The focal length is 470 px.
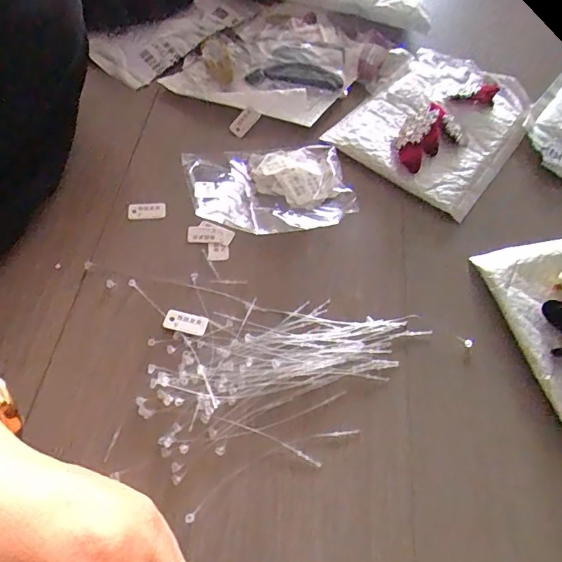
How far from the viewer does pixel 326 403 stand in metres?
0.265

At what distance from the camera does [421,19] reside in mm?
463

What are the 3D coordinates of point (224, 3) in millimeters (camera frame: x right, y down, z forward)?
(-55, -273, 466)

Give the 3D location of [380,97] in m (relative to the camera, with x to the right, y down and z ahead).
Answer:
(0.084, -0.156, 0.403)

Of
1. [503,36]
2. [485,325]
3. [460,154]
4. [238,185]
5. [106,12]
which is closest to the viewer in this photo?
[485,325]

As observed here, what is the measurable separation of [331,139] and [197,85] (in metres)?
0.123

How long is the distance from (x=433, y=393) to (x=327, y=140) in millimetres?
210

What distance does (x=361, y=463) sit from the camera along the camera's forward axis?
0.828 feet

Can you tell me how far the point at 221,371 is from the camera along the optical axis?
0.268 meters

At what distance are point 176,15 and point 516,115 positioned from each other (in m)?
0.318

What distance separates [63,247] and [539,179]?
0.361 m

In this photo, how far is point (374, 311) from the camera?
29.4cm

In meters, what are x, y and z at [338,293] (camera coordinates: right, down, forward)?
(0.036, 0.008, 0.302)

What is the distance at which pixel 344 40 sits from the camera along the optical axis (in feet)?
1.420

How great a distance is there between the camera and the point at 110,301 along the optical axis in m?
0.289

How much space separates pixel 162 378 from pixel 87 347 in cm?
5.1

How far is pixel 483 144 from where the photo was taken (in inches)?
15.18

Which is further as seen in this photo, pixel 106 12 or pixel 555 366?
pixel 106 12

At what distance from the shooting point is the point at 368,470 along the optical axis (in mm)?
251

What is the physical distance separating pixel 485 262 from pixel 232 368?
0.187 metres

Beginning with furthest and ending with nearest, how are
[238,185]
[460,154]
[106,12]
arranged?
[106,12], [460,154], [238,185]

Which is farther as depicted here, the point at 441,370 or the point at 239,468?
the point at 441,370

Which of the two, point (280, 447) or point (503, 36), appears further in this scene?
point (503, 36)
